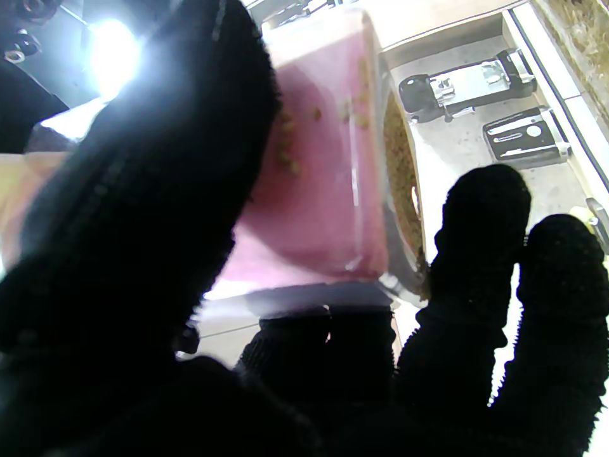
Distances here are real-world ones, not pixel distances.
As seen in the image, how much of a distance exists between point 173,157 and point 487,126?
0.668 metres

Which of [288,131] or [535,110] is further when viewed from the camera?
[535,110]

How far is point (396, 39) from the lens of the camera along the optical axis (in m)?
0.748

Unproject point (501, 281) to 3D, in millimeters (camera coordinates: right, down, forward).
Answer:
(55, 15, 93)

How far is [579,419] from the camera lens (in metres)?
0.079

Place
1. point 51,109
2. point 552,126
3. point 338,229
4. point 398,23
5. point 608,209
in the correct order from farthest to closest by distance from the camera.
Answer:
1. point 398,23
2. point 552,126
3. point 608,209
4. point 51,109
5. point 338,229

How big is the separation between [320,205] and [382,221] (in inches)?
0.53

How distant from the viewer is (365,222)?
0.071 m

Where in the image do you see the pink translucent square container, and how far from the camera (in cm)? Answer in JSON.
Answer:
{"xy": [323, 191], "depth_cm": 7.5}

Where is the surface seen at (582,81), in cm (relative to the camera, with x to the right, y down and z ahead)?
(44.0, -23.3, 51.9)

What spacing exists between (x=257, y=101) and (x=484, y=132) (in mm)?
643

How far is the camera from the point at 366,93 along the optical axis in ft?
0.246

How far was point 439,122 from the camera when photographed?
0.633 m

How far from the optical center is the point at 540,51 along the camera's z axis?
2.043ft

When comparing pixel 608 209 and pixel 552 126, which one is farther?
pixel 552 126

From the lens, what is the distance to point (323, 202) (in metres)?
0.075

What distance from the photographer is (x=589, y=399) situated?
8.0 centimetres

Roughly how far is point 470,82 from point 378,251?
71.6 centimetres
